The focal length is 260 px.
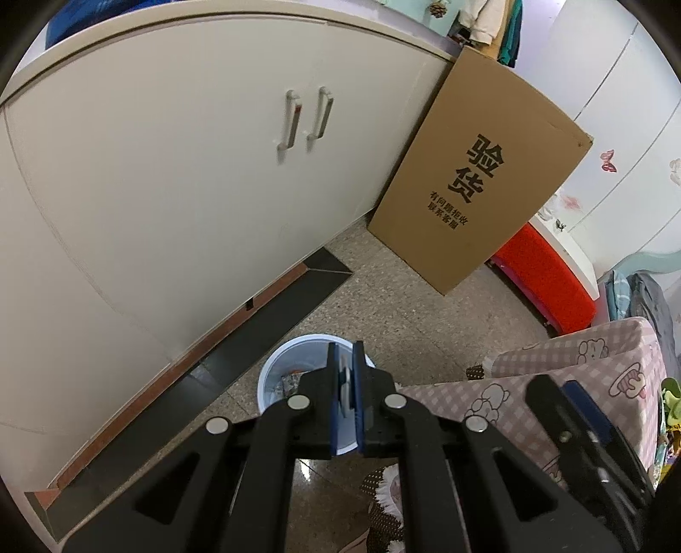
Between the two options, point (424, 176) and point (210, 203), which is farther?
point (424, 176)

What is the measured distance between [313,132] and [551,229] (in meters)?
1.15

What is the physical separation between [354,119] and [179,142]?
1.178ft

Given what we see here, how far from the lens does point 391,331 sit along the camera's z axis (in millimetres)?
875

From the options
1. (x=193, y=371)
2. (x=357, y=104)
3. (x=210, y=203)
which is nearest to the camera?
(x=210, y=203)

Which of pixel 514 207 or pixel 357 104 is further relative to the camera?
pixel 514 207

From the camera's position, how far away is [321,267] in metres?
0.93

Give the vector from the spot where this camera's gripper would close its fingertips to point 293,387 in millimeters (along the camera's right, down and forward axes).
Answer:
(-127, 235, 508)

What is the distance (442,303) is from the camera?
100.3 centimetres

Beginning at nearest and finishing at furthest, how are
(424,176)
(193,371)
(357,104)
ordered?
(357,104) < (193,371) < (424,176)

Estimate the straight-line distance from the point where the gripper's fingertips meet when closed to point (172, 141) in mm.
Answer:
281

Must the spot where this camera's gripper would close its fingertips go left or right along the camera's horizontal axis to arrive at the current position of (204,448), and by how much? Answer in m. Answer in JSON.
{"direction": "left", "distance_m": 0.040}

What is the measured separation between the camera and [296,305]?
82.8 centimetres

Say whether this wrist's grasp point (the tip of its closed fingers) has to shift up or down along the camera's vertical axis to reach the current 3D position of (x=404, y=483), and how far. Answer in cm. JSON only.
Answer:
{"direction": "down", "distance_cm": 1.7}

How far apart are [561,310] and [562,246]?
0.35 m

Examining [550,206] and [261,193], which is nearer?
[261,193]

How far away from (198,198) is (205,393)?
0.56 metres

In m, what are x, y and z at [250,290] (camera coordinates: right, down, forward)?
(-0.251, 0.017, 0.679)

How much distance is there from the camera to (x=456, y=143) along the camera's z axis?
25.16 inches

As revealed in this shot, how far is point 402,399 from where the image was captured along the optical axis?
0.08 m

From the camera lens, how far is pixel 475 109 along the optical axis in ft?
1.75

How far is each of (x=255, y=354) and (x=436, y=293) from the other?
2.369ft

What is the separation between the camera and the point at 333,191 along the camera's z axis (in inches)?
25.54

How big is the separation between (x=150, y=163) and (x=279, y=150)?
0.716 feet

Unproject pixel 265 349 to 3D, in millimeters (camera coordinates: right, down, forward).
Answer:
(-229, 193, 734)

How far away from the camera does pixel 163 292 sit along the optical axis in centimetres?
37.7

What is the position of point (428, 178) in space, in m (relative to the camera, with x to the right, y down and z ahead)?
(0.278, -0.346, 0.772)
